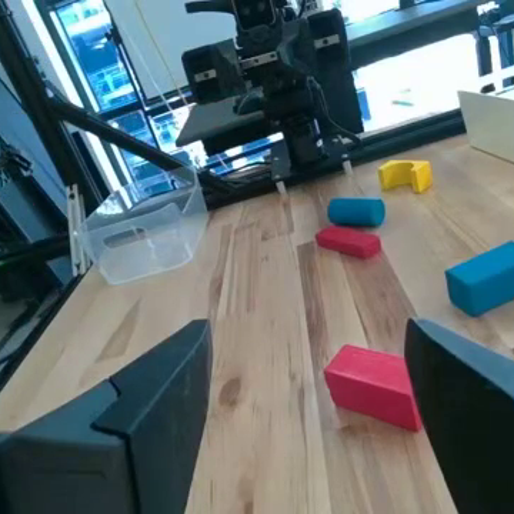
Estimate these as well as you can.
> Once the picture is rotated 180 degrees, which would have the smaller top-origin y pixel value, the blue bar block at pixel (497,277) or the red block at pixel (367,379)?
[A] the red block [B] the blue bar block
A
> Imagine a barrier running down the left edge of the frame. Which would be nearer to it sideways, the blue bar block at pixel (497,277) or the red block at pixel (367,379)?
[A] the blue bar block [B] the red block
B
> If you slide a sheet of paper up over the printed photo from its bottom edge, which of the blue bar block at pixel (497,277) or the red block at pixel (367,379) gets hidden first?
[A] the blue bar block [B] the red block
B
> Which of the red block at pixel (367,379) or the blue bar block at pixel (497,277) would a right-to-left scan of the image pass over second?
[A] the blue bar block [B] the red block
B
